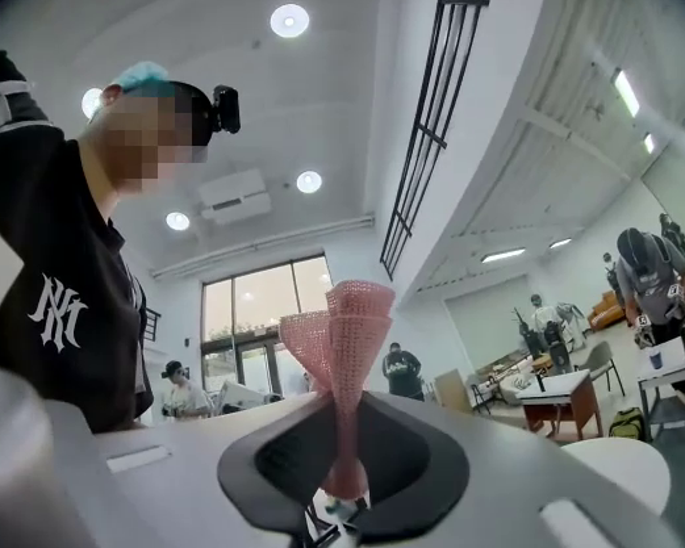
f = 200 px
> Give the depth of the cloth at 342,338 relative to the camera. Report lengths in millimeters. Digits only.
94
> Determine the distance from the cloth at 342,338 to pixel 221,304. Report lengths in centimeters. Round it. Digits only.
524
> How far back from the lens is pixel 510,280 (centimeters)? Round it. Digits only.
462
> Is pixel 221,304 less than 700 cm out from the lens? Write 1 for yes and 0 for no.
1
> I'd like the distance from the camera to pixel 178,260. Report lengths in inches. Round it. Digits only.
177
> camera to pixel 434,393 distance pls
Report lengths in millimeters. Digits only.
3177
